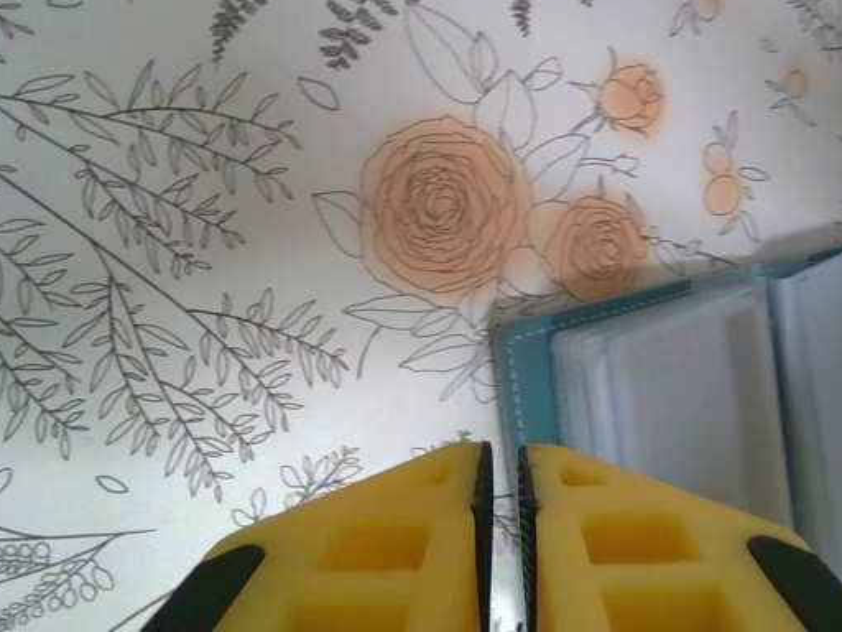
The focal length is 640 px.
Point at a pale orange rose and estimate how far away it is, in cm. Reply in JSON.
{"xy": [441, 201], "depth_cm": 14.3}
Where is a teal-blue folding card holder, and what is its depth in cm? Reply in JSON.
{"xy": [701, 404], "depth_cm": 15.6}
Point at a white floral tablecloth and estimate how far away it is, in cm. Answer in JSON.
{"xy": [208, 170], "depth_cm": 12.4}
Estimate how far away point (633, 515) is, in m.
0.070
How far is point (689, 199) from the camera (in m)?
0.171
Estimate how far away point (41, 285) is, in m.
0.113
